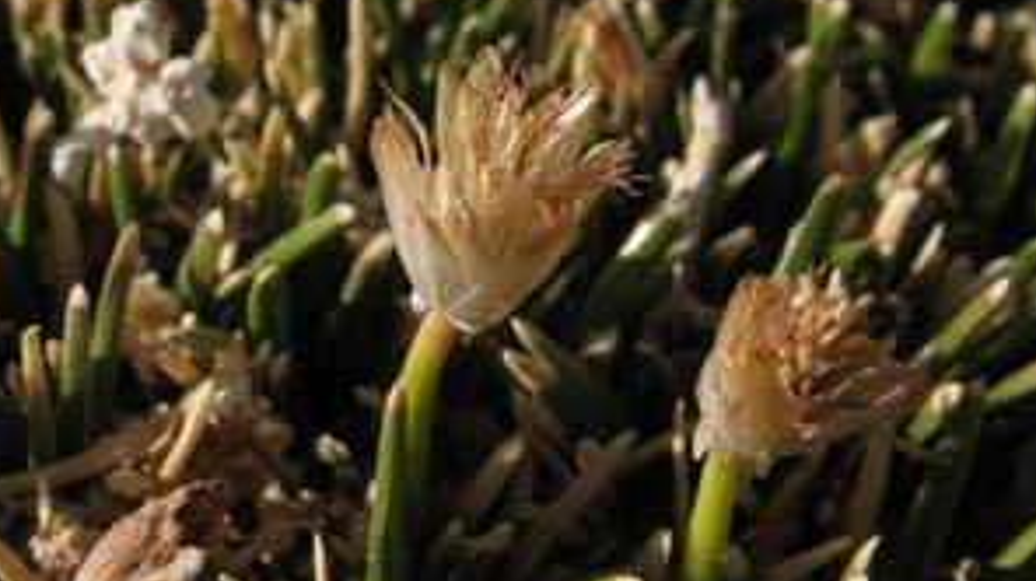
[request] Calculate the distance from the withered flower head at (491, 187) to the surface at (316, 295).
[A] 4.2 cm
[B] 2.2 cm
[reply] [A]
[request] dist the surface at (253, 162) to the surface at (582, 292)?
[reply] 2.1 cm
[request] Say the depth of the withered flower head at (491, 187).
[A] 8.9 cm
[B] 6.3 cm
[C] 12.7 cm
[D] 4.4 cm
[reply] [C]
[request] Find the depth of the surface at (316, 295).
[A] 9.9 cm
[B] 5.9 cm
[C] 3.5 cm
[D] 16.7 cm
[reply] [D]
[request] Depth of the surface at (253, 162) from the viewer?
[A] 16.8 cm
[B] 31.8 cm
[reply] [A]
[request] what is distance of the surface at (15, 302) to the camera
[A] 75.6 cm
[B] 7.7 cm
[C] 35.3 cm
[D] 16.5 cm
[reply] [D]
